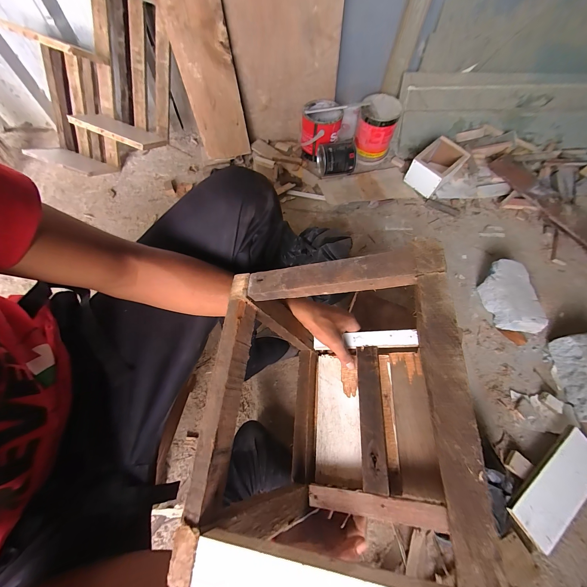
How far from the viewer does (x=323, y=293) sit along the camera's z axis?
25.5 cm

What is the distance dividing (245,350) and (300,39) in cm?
112.2

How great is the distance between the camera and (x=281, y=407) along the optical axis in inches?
25.05

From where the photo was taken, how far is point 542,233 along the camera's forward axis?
88.2 centimetres

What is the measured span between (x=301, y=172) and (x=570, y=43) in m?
1.10

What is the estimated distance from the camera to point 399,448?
35.5 centimetres

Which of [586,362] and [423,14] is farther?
[423,14]

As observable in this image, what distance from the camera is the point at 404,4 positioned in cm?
84.4

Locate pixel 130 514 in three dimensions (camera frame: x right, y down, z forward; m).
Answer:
(-0.213, 0.288, 0.328)

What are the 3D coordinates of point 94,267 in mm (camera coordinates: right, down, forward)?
(-199, -26, 251)

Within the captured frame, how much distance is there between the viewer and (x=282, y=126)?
1.04 meters

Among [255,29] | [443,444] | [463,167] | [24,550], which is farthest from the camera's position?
[463,167]

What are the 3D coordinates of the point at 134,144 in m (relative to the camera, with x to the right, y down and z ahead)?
(-0.534, -0.501, 0.847)

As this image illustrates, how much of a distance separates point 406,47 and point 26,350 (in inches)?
52.92

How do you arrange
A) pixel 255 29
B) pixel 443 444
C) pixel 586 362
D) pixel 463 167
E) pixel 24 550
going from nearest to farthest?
pixel 443 444 < pixel 24 550 < pixel 586 362 < pixel 255 29 < pixel 463 167

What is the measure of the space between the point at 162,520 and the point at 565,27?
1.96 m

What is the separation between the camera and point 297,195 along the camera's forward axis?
0.95m

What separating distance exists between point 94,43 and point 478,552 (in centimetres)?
145.6

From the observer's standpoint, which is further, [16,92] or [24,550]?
[16,92]

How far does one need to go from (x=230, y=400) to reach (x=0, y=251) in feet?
0.69

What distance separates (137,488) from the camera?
0.33 meters

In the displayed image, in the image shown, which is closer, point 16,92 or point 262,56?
point 262,56

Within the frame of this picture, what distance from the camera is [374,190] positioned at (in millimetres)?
940
